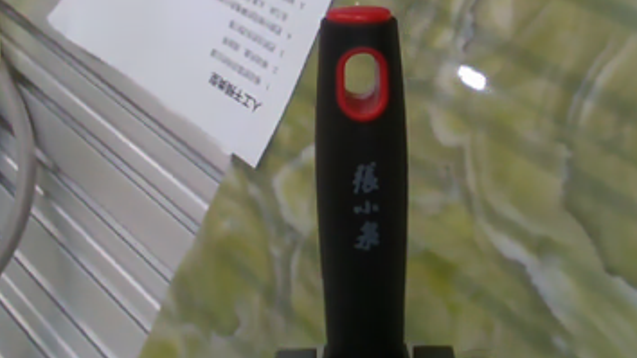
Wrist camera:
Operator: How far is the spot at (540, 299) from where the picture was taken?
[A] 57 cm
[B] 80 cm
[C] 40 cm
[D] 28 cm
Robot: [C] 40 cm
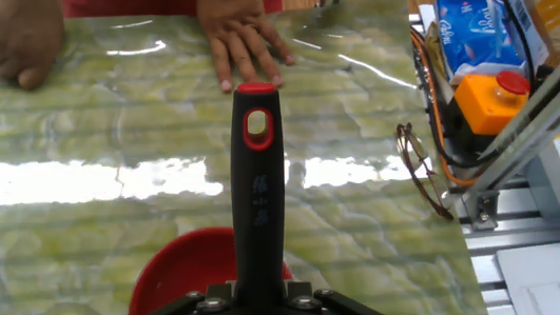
Operator: How far is the spot at (7, 214) from where the picture was taken?
[A] 11 cm
[B] 54 cm
[C] 25 cm
[D] 118 cm
Robot: [B] 54 cm
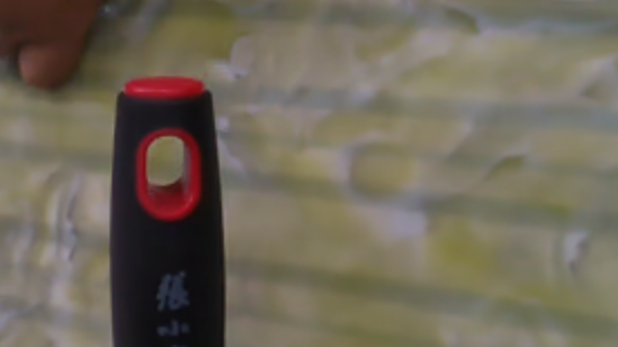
Operator: How far is the spot at (341, 247) from where the picture was taken?
[A] 29 cm
[B] 44 cm
[C] 19 cm
Robot: [B] 44 cm
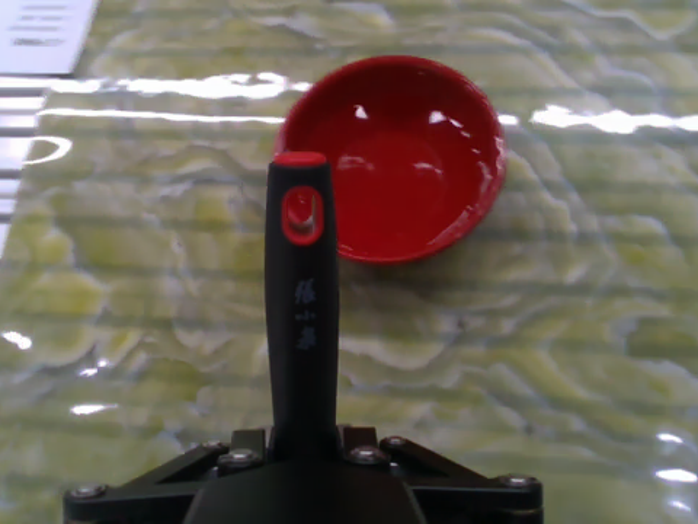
Operator: How far is the spot at (138, 192) from where the picture was taken?
[A] 53 cm
[B] 102 cm
Robot: [A] 53 cm
